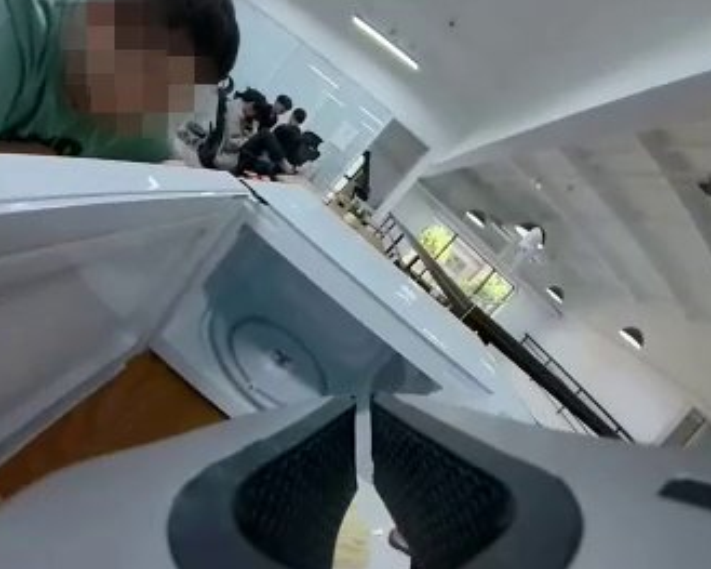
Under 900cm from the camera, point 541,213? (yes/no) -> yes
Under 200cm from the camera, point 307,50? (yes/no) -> no
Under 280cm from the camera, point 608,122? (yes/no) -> yes
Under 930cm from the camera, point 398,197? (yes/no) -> yes
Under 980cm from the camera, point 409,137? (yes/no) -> yes
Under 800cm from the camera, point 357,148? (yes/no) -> yes
